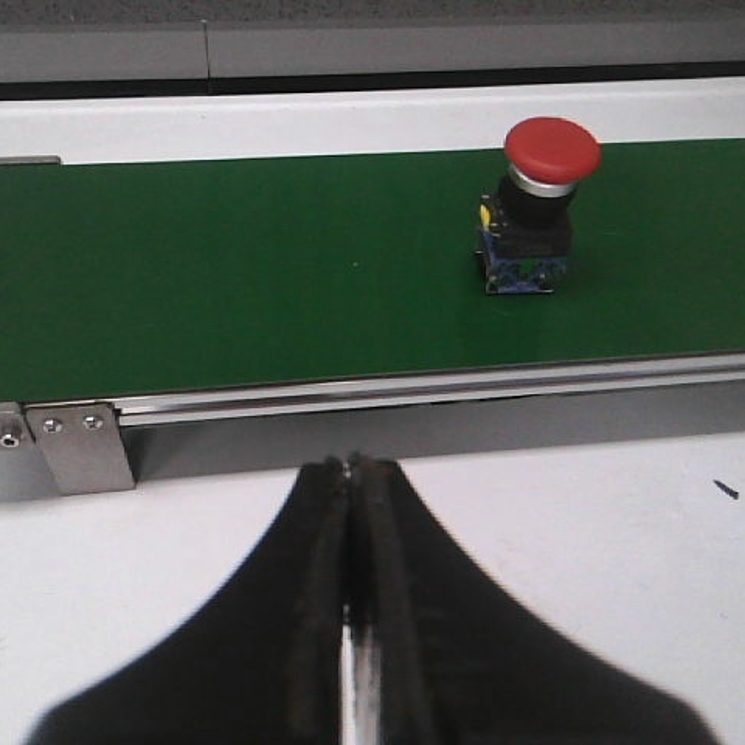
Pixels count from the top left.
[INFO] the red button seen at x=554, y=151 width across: 0.04m
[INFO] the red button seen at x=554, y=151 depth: 0.31m
